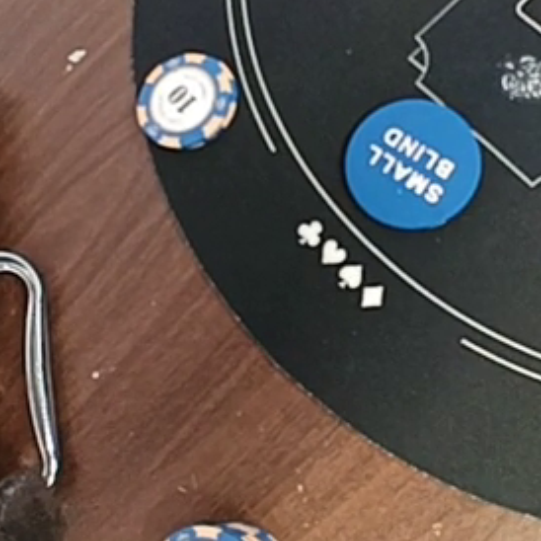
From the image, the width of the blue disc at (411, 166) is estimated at 4.8 cm.
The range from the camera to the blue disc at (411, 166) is 23.6 cm.
